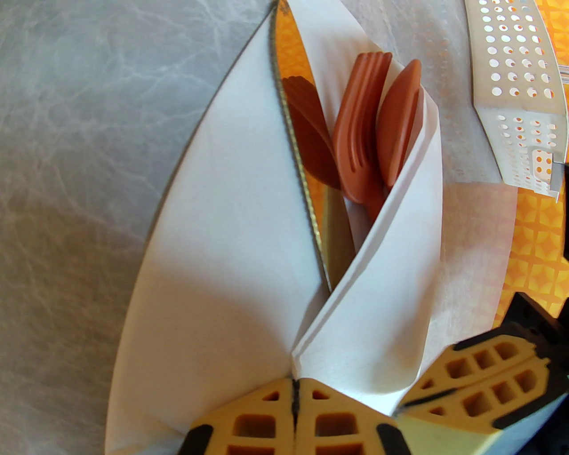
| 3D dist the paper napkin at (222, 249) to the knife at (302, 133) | 36 mm |
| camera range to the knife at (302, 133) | 74 mm |
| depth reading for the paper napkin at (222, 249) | 68 mm |
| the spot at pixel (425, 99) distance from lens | 77 mm |
